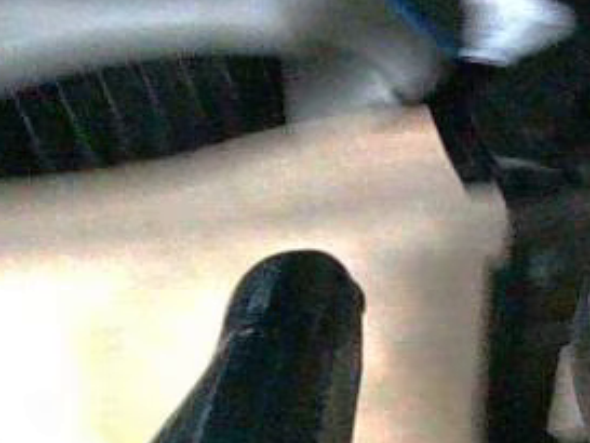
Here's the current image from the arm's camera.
Question: More than 6 inches between the camera and the spot at pixel (498, 52)? (Y/N)
Answer: Y

Question: Which is at less depth: the spot at pixel (87, 383) or the spot at pixel (526, 16)?
Answer: the spot at pixel (87, 383)

Question: Quick one: how much further out is the spot at pixel (403, 269) than the spot at pixel (310, 273) (inches)? Write numbers in words.
Answer: seven inches

Question: Checking: how far is the spot at pixel (72, 424) from my camera right now (inches)? Write numbers in words.
Answer: eleven inches

Question: What's the depth to the spot at pixel (232, 219) (inches)? Write numbers in words.
Answer: eleven inches

Question: In the actual world, the spot at pixel (498, 52) is how far from the spot at pixel (87, 383) (inches)? Write numbers in words.
Answer: nine inches

Question: what's the real distance the spot at pixel (310, 273) to the spot at pixel (232, 219)
(Unit: inches) Write numbers in words.
Answer: seven inches

